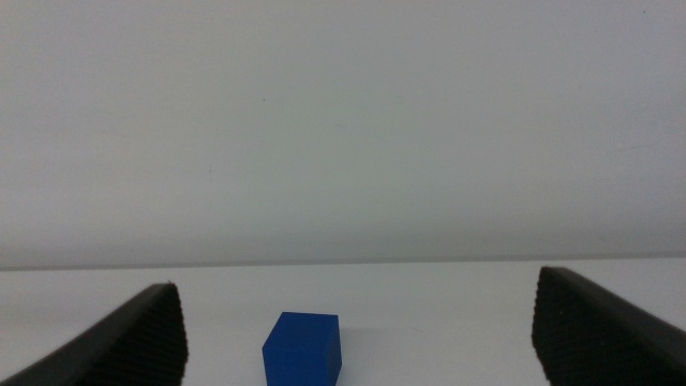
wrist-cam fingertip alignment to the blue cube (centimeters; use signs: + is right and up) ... -3.5, -16.8
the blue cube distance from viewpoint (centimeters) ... 37.3
